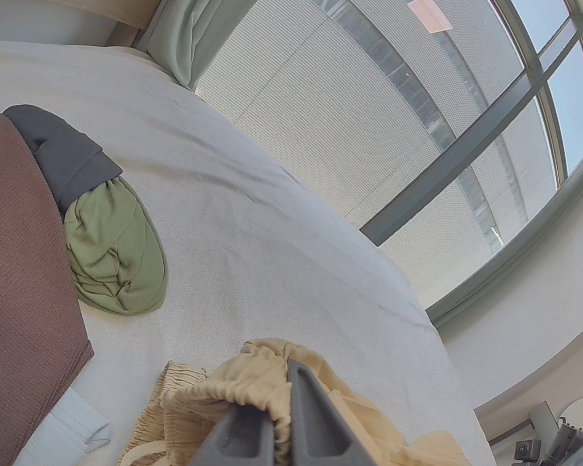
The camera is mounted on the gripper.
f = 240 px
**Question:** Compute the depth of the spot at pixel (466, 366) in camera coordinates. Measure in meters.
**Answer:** 1.489 meters

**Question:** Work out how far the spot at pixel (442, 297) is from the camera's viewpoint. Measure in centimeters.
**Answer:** 187.5 centimeters

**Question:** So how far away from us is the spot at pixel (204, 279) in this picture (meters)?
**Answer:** 0.278 meters

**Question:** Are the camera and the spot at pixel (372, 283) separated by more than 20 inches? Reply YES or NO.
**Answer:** YES

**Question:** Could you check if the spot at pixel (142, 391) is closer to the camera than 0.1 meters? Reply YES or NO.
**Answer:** NO

